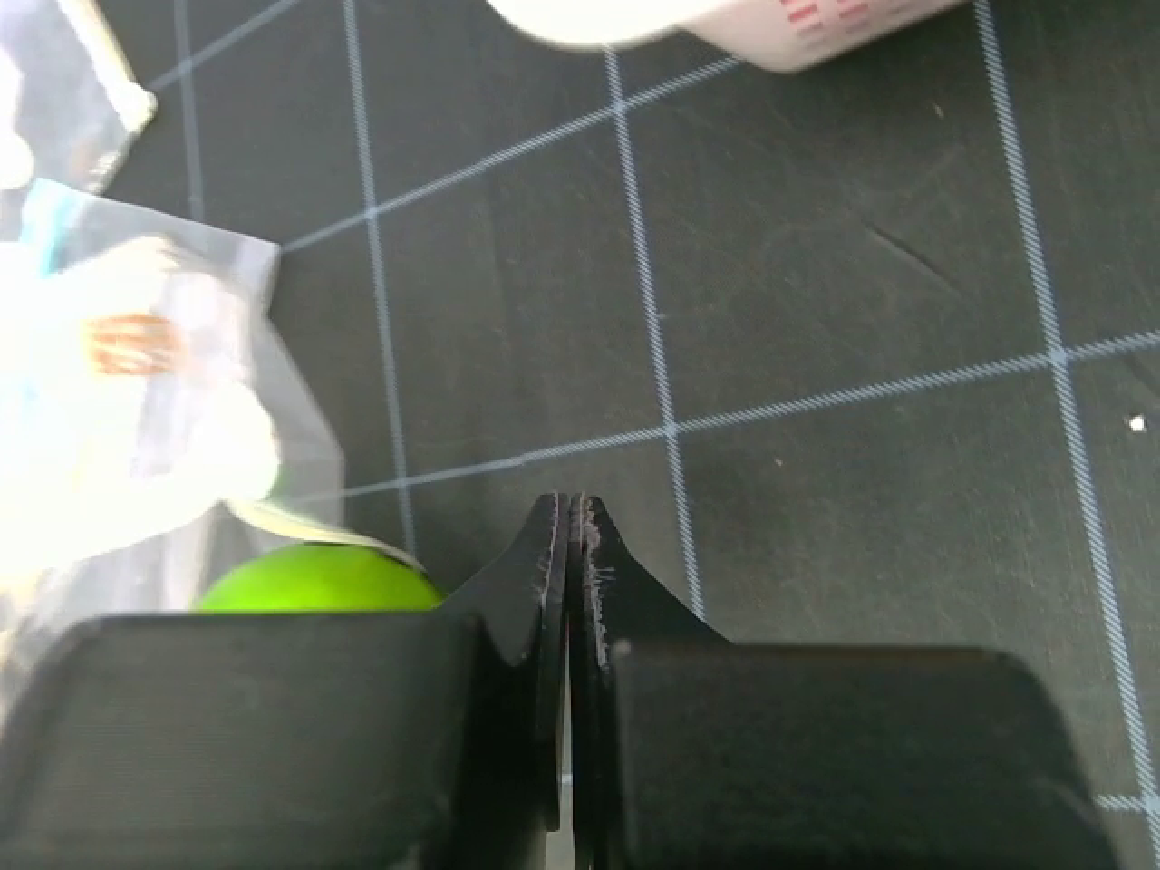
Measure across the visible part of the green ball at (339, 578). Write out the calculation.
Actual span ≈ 5.5 cm
Edges: (223, 578), (425, 578)
Span in the image = 425 - 223 = 202 px
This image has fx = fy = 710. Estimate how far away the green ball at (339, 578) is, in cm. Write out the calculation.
Distance = focal length × actual span / span in the image = 710 × 5.5 / 202 = 19.3 cm
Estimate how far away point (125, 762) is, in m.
0.031
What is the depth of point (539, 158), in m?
0.245
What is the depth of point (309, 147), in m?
0.296
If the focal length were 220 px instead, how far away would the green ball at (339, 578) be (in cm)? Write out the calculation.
Distance = focal length × actual span / span in the image = 220 × 5.5 / 202 = 6.0 cm
